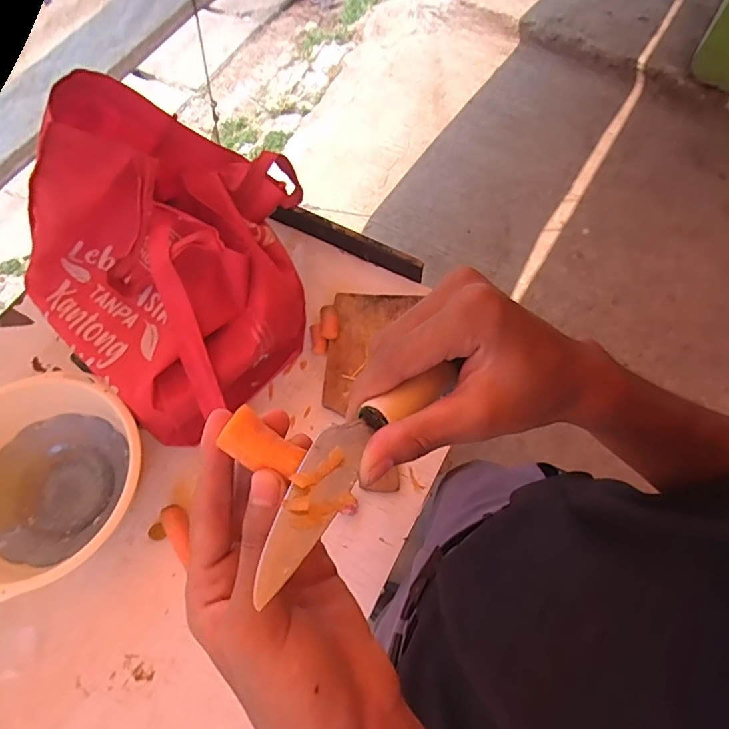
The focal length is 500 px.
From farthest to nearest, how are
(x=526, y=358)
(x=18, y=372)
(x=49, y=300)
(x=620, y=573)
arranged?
(x=18, y=372) > (x=49, y=300) > (x=620, y=573) > (x=526, y=358)

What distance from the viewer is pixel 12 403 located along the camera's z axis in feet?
2.09

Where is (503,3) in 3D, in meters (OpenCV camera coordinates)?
(0.611, -1.587, 2.220)

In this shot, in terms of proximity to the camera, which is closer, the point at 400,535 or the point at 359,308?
the point at 400,535

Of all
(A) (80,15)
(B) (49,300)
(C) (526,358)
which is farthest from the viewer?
(A) (80,15)

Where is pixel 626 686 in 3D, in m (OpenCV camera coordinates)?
(0.127, 0.156, 0.244)

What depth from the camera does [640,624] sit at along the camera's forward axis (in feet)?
0.85

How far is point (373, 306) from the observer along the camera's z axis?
768mm

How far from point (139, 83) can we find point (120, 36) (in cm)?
164.3

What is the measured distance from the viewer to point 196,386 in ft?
1.97

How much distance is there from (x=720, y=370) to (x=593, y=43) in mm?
1441

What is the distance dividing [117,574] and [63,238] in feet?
1.37

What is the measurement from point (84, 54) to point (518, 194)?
4.692ft

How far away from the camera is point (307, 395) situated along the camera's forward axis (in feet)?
2.37

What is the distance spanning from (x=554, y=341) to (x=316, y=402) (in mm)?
503

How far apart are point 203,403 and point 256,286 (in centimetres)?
15.6

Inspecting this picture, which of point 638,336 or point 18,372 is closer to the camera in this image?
point 18,372

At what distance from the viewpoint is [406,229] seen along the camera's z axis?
1793mm

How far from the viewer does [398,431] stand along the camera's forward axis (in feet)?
0.71

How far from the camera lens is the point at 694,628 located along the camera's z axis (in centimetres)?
24.3

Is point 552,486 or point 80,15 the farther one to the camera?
point 80,15

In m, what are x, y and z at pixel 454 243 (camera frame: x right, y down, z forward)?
(0.316, -0.427, 1.781)

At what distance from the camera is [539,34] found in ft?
7.14
